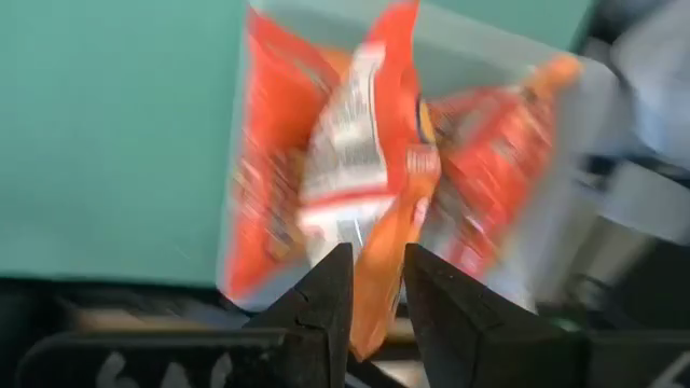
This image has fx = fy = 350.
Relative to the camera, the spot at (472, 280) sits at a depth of 3.1 in.
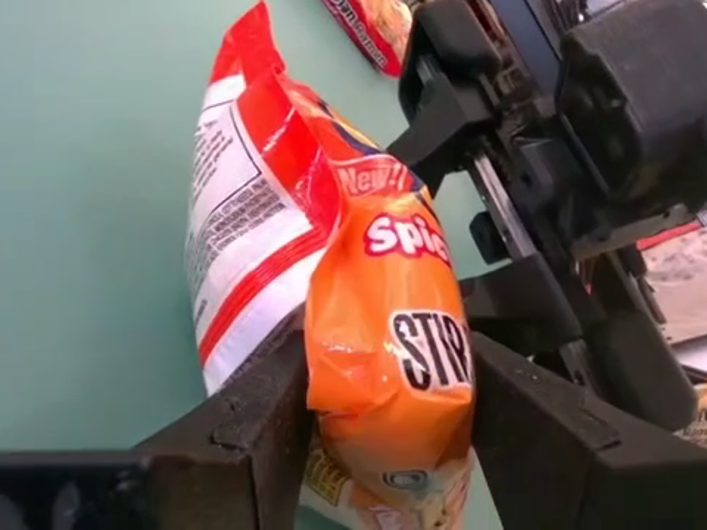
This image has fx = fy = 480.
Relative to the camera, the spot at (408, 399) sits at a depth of 3.1 in.
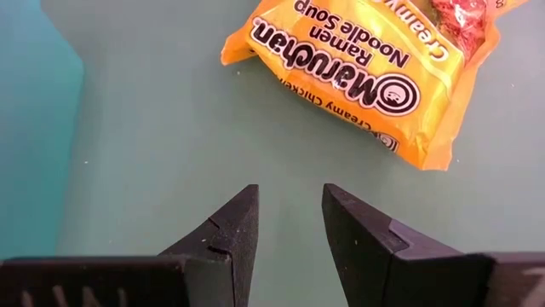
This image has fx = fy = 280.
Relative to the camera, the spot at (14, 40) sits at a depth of 5.6 in.
